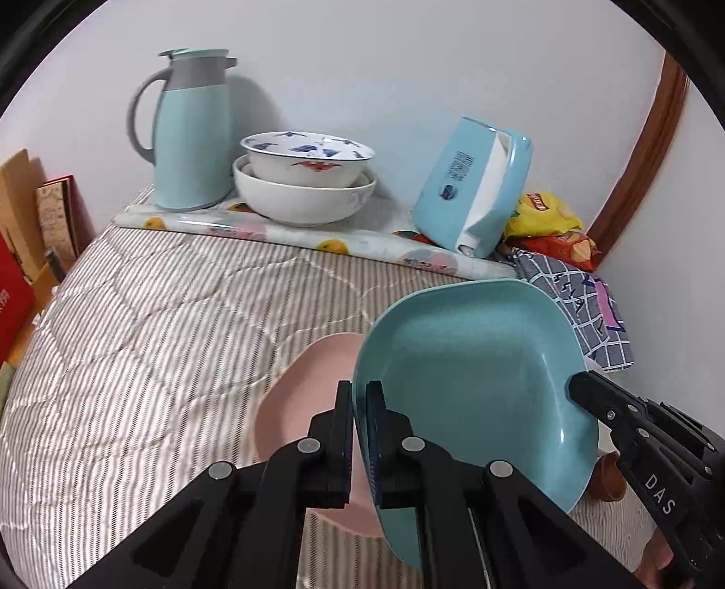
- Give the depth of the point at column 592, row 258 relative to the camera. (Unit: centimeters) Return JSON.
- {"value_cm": 37.2}
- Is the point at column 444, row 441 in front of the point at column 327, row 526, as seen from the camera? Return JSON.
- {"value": true}
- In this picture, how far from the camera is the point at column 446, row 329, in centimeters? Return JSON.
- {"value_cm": 14.6}
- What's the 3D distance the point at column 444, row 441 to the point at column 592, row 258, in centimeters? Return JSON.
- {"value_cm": 45.6}
